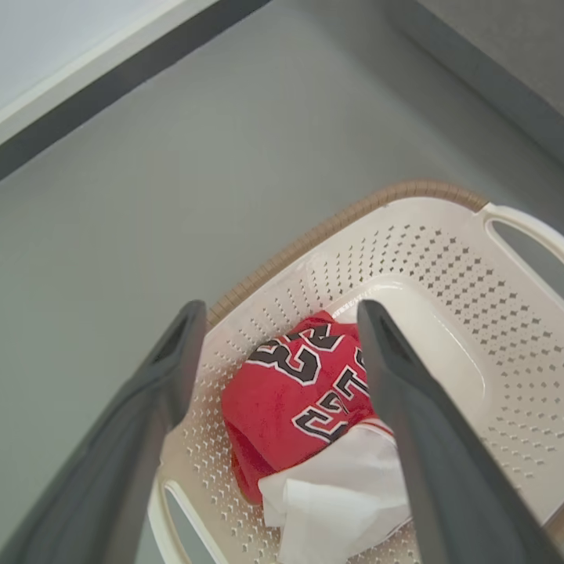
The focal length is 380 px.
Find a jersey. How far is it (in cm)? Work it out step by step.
Pixel: (295, 398)
Edges: (255, 351), (326, 445)
Apparent size = √((326 - 255)² + (445 - 351)²) = 118 px
Actual size ≈ 10.1 cm
Depth = focal length · actual size / apparent size = 380 · 10.1 / 118 = 32.5 cm
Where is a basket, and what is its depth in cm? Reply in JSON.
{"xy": [532, 365], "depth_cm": 31.5}
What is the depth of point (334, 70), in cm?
47.3
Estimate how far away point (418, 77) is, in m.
0.464
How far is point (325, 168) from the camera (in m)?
0.445
